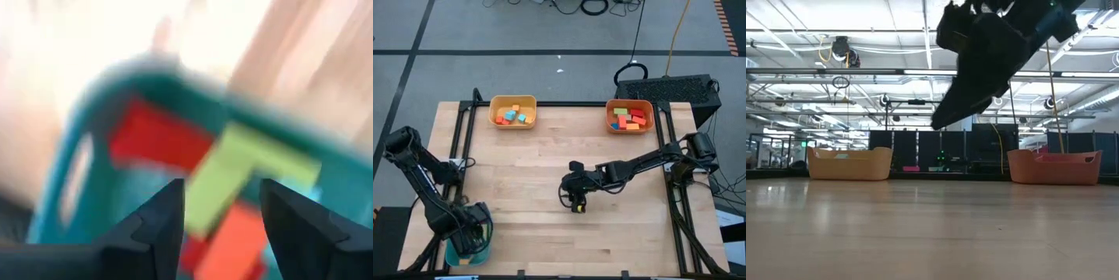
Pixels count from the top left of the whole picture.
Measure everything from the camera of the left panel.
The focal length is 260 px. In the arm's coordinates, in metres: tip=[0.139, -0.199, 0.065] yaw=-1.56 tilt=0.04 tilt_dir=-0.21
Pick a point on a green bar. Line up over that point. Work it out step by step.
Green bar: pixel (274, 160)
Spot straight below the gripper: (211, 145)
Gap right in the picture ≈ 0.040 m
Gap up in the picture ≈ -0.007 m
Picture right, in the arm's axes = (cos(yaw), sin(yaw)) = (cos(-1.56), sin(-1.56)) = (0.011, -1.000)
Picture up, in the arm's axes = (-sin(yaw), cos(yaw)) = (1.000, 0.011)
Move = gap right × picture right + gap up × picture up = 0.040 × (0.011, -1.000) + (-0.007) × (1.000, 0.011) = (-0.007, -0.040) m
Target = tip + move = (0.139, -0.199) + (-0.007, -0.040) = (0.132, -0.239) m
Distance to move = √((-0.007)² + (-0.040)²) = 0.041 m
Lined up before moving (within 0.02 m)? 0.041 ≥ 0.02, so no
